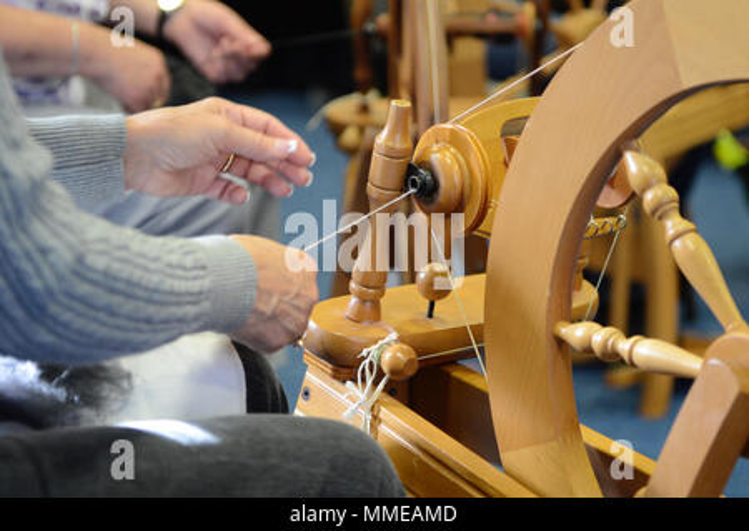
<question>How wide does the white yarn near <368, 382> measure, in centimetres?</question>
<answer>3.5 cm.</answer>
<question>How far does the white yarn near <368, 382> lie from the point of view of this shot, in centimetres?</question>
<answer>127.6 cm.</answer>
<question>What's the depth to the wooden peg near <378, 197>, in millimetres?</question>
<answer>1265 mm.</answer>
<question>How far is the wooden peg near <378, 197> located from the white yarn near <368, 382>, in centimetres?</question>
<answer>16.7 cm.</answer>
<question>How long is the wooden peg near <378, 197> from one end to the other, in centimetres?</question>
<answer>20.0 cm.</answer>
